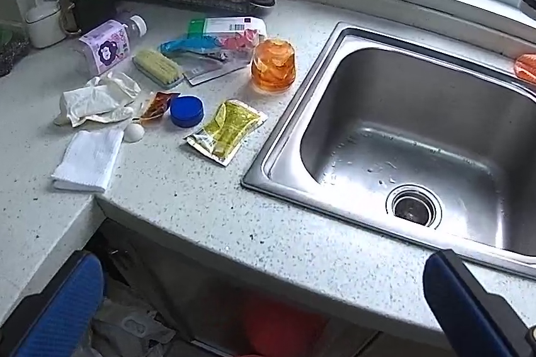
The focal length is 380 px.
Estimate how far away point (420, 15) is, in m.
0.661
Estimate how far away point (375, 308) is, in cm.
32.0
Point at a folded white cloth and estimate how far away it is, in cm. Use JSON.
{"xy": [89, 160], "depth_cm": 43.8}
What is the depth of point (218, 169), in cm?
43.8
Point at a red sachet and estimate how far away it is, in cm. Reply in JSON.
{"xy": [158, 107], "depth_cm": 49.5}
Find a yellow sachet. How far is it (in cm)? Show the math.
Location: (226, 130)
Endpoints: (211, 117), (242, 143)
Size in the image = √((242 − 211)² + (143 − 117)²) = 40 px
True size ≈ 5.1 cm
Distance = focal length × true size ÷ size in the image = 380 × 5.1 ÷ 40 = 48.4 cm
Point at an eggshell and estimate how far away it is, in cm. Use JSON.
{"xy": [135, 132], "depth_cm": 46.8}
